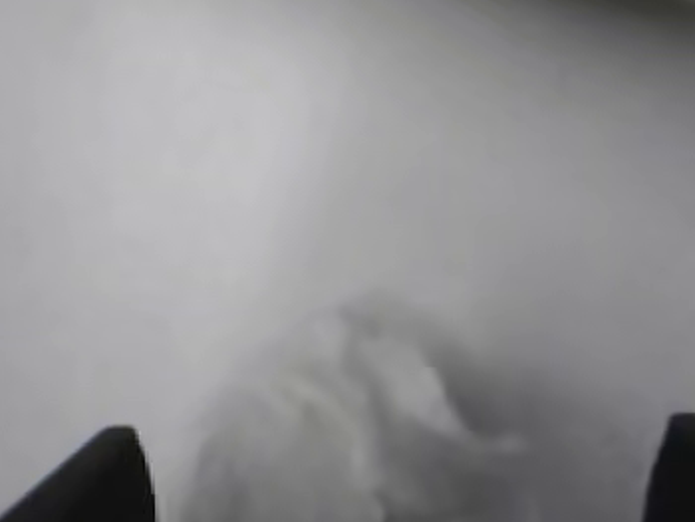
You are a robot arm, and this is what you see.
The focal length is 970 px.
the point at (191, 298) depth (from camera) (cm): 17.0
the wad at (364, 465) z distance from camera (cm): 16.9
